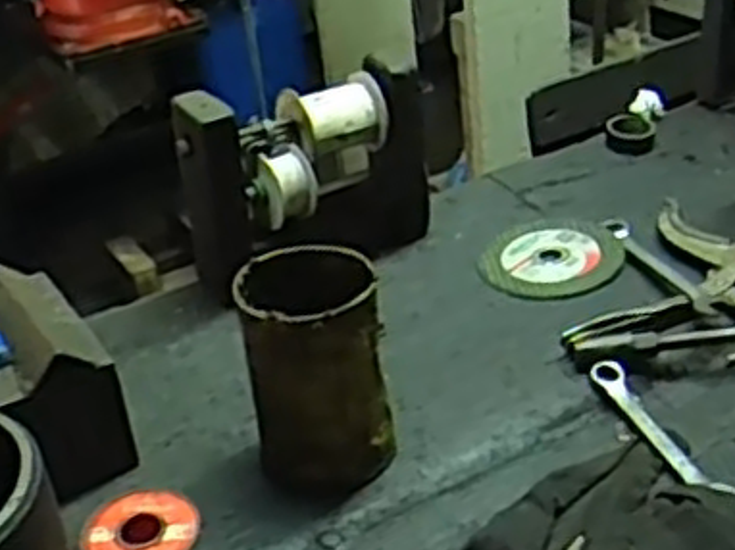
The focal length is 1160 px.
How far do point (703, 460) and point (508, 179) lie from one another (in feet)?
1.294

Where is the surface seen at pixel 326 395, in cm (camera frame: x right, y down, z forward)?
(-2.1, 6.3, 60.2)

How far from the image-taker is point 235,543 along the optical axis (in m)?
0.608

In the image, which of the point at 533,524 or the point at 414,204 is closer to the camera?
the point at 533,524

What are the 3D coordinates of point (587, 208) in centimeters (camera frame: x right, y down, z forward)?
(17.3, -5.2, 90.2)

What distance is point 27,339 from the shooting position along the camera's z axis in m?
0.635

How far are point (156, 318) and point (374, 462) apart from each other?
239 mm

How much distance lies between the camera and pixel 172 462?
677 mm

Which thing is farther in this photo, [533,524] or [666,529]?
[533,524]

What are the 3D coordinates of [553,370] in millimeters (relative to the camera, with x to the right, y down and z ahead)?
(115, 59, 709)

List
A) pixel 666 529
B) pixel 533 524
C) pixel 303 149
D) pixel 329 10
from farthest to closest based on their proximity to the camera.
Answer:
pixel 329 10 → pixel 303 149 → pixel 533 524 → pixel 666 529

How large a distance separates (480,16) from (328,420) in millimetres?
563

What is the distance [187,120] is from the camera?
74.5 cm

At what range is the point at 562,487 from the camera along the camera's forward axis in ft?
1.991

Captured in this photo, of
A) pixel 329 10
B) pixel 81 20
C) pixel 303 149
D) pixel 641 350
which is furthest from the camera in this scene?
pixel 329 10

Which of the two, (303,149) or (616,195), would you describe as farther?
(616,195)

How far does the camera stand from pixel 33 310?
65.6 cm

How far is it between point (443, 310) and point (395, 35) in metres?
0.661

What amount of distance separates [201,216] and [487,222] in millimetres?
232

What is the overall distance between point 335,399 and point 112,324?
25.3 centimetres

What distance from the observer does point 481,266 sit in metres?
0.836

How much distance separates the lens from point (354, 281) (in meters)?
0.611

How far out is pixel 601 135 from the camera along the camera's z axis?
3.305ft
